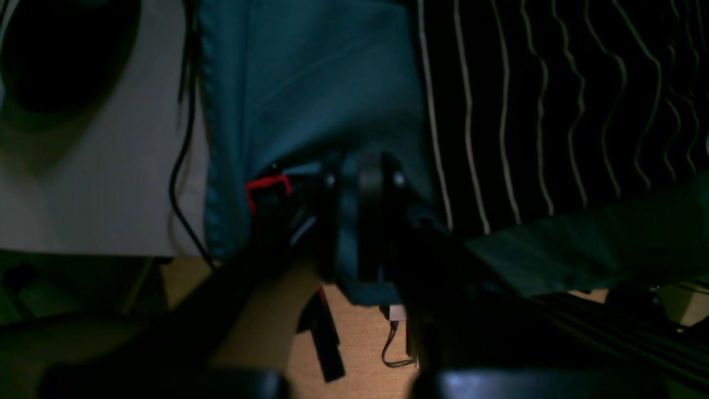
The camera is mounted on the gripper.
Q1. What depth would a depth sensor at the camera report for the point at <352, 380>?
A1. 40.1 inches

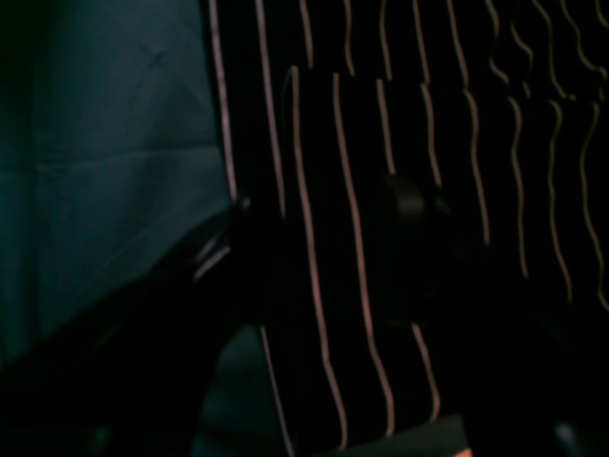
Q2. What depth would a depth sensor at the camera report for the point at <70, 165>?
A2. 7.3 inches

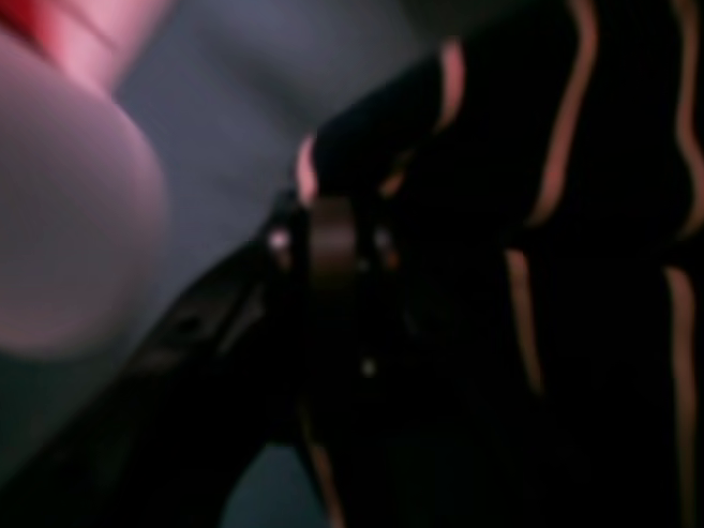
Q3. What depth would a depth sensor at the camera report for the point at <158, 13>?
A3. 7.1 inches

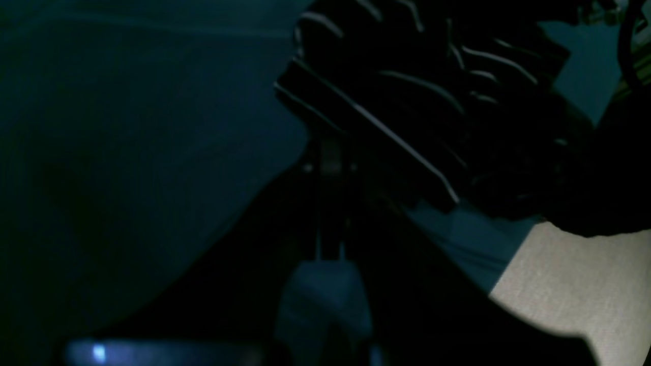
Q4. What depth would a depth sensor at the camera report for the point at <592, 97>?
A4. 11.3 inches

